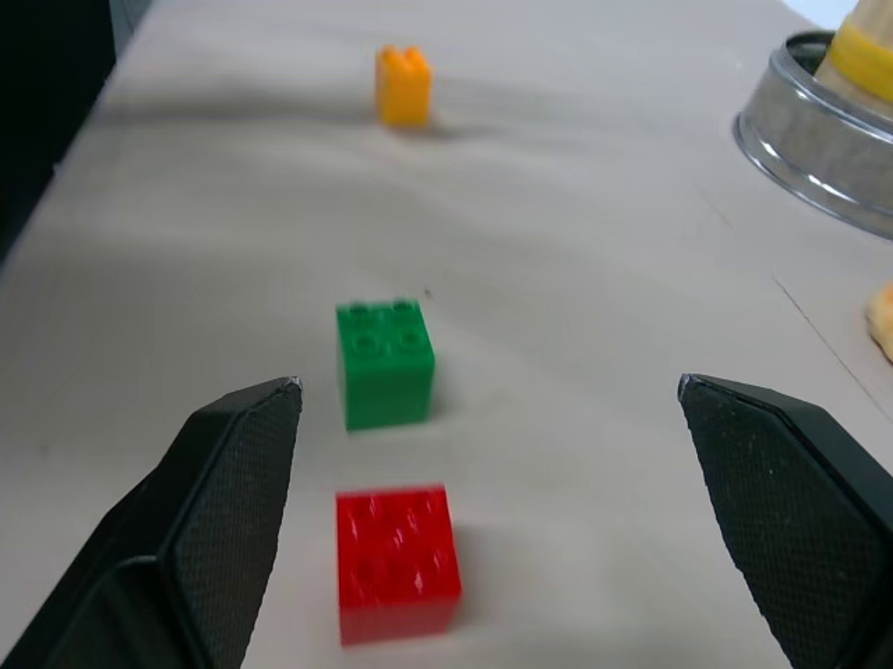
The physical length of the green cube at (385,361) comes to roughly 4.6 cm.
The green cube at (385,361) measures 3.0 cm across.
Of the red cube at (396,562) and the green cube at (385,361), the one nearer the lens is the red cube.
